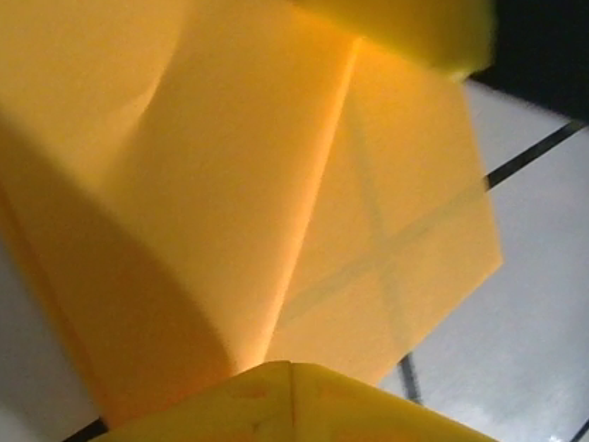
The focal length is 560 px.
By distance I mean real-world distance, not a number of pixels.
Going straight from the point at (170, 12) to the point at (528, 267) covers 119 mm.
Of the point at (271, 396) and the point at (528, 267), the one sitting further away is the point at (528, 267).
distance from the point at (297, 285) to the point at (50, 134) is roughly 52 mm
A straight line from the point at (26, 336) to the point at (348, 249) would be 60 mm long.
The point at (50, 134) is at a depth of 75 mm.
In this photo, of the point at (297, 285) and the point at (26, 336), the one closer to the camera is the point at (26, 336).
